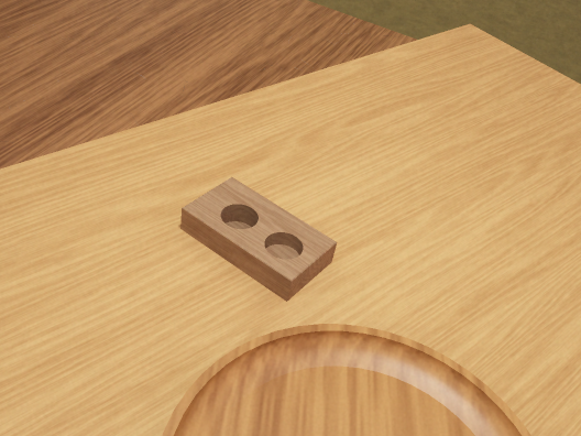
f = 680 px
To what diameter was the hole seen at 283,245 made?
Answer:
22 millimeters.
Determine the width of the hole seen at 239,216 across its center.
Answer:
22 millimeters.
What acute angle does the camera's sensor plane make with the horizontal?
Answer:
50°.
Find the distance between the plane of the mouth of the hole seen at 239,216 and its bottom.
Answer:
14 millimeters.
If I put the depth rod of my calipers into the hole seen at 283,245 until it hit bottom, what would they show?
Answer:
9 millimeters.
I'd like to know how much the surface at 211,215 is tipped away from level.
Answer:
0°.
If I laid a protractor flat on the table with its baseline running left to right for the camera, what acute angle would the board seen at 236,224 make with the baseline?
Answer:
37°.
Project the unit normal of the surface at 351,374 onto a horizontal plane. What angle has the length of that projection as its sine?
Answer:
0°.
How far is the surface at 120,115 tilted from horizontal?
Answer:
0°.
